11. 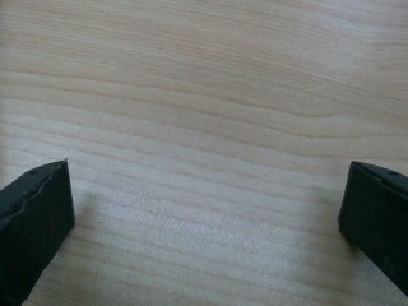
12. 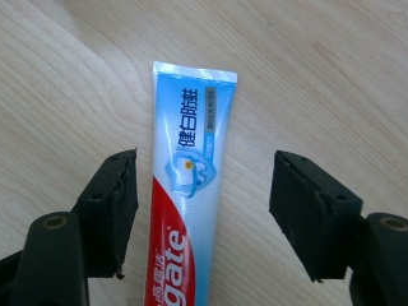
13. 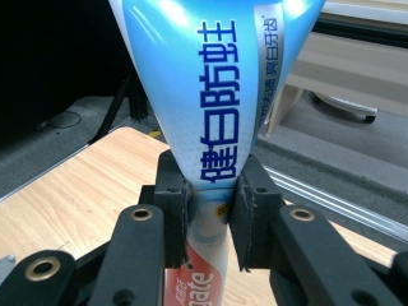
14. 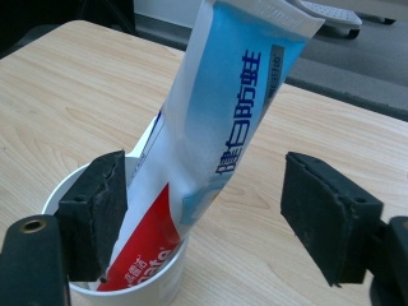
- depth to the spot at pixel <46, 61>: 38 centimetres.
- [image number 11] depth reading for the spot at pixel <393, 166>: 12 centimetres.
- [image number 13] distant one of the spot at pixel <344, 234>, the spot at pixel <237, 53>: The spot at pixel <344, 234>.
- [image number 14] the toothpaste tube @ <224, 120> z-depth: 7 centimetres.
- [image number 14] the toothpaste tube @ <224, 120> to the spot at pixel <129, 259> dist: 8 centimetres.
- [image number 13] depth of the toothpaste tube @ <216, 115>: 7 centimetres.
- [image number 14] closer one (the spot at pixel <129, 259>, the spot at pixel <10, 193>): The spot at pixel <129, 259>.
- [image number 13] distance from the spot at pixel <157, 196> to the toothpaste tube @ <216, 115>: 3 centimetres.
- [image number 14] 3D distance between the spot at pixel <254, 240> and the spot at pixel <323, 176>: 17 centimetres.
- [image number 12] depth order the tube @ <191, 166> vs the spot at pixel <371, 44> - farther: The spot at pixel <371, 44>.
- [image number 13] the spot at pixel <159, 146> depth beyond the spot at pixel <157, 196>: 48 centimetres.
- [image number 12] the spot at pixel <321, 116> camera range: 21 centimetres.
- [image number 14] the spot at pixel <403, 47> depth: 165 centimetres.
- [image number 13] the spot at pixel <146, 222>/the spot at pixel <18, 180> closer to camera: The spot at pixel <146, 222>.
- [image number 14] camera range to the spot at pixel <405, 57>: 158 centimetres.
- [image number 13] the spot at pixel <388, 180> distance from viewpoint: 140 centimetres.
